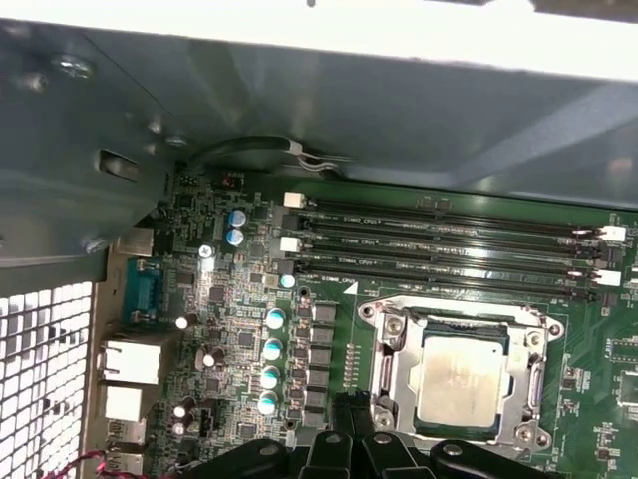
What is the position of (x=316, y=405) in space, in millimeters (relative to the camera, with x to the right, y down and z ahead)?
(0, 77, 189)

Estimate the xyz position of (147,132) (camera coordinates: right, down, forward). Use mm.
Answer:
(-54, -36, 124)

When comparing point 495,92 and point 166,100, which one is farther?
point 166,100

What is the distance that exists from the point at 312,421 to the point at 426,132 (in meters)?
0.142

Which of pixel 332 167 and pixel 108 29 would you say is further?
pixel 332 167

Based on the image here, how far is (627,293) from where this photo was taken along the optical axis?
0.196 meters

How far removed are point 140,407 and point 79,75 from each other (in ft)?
0.452

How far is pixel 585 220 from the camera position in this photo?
0.194 m

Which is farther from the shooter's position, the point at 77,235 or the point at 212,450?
the point at 212,450

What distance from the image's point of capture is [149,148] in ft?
0.424

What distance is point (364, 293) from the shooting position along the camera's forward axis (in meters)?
0.195

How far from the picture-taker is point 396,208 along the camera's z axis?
194 mm

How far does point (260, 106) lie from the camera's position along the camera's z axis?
0.110m

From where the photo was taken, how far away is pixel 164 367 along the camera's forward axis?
0.176m

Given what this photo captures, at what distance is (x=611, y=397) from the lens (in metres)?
0.197

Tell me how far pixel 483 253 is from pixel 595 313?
65mm

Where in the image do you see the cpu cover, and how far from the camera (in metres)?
[397, 370], 0.189 metres

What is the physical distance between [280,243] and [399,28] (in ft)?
0.493
